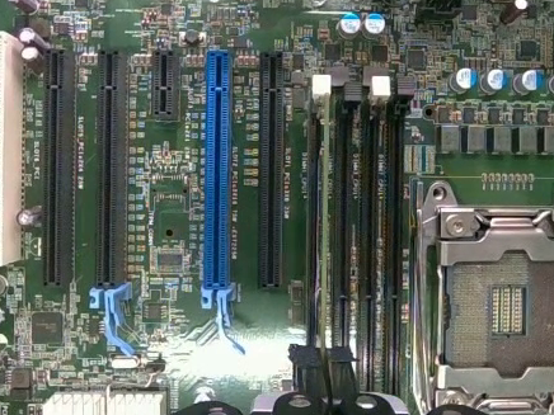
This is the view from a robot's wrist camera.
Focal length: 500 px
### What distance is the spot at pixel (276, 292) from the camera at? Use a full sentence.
Along the camera's viewing axis, the spot at pixel (276, 292) is 204 millimetres out.

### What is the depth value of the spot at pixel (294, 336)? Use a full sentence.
The spot at pixel (294, 336) sits 205 millimetres from the camera.

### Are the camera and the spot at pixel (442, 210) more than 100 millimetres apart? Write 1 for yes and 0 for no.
1

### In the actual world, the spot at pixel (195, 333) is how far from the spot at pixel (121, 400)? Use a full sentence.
The estimated distance from the spot at pixel (121, 400) to the spot at pixel (195, 333) is 37 millimetres.

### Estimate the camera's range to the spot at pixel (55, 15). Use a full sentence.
Looking through the camera, the spot at pixel (55, 15) is about 199 millimetres away.

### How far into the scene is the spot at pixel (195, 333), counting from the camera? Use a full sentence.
Along the camera's viewing axis, the spot at pixel (195, 333) is 206 millimetres out.

